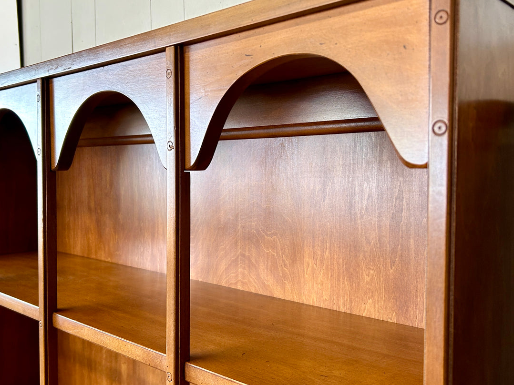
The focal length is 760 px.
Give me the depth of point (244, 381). ~95.1cm
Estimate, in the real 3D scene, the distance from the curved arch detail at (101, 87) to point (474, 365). ~64.6cm
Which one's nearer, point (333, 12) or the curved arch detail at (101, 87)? point (333, 12)
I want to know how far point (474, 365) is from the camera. ~82.2cm
